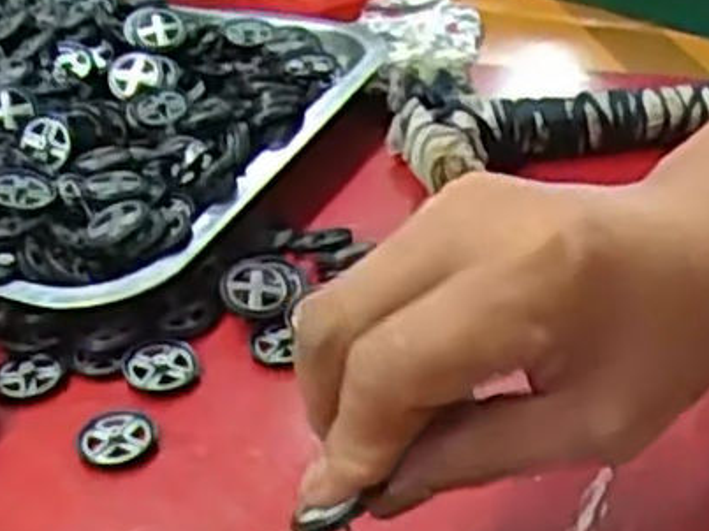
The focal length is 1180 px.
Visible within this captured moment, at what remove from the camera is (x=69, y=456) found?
0.409m

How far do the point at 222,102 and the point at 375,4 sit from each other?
14.0cm

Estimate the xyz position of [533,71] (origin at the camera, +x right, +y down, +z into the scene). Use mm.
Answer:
(97, -105, 643)

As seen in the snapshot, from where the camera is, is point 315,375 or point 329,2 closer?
point 315,375

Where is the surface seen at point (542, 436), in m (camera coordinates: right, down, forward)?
(0.048, 0.044, 0.303)

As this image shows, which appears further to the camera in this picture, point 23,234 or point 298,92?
point 298,92

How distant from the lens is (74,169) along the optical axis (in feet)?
1.648

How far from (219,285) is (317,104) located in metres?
0.119

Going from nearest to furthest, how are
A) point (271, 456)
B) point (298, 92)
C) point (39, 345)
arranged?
point (271, 456), point (39, 345), point (298, 92)

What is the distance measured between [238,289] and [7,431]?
100mm

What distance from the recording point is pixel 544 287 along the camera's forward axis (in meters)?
0.276

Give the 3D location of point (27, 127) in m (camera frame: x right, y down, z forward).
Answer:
(-0.143, -0.061, 0.521)

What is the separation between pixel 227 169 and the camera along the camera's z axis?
0.497m

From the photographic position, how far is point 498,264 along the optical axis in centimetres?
28.0

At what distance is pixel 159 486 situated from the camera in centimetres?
39.8

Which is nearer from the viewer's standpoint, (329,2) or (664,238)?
(664,238)

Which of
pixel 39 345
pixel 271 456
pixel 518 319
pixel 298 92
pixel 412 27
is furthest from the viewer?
pixel 412 27

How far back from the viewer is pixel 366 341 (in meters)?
0.286

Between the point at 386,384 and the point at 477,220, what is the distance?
4.7cm

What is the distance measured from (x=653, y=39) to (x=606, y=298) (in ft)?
1.304

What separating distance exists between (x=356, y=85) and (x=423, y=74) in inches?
1.44

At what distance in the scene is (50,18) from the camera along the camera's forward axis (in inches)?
24.11

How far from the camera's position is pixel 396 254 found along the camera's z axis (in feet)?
0.975
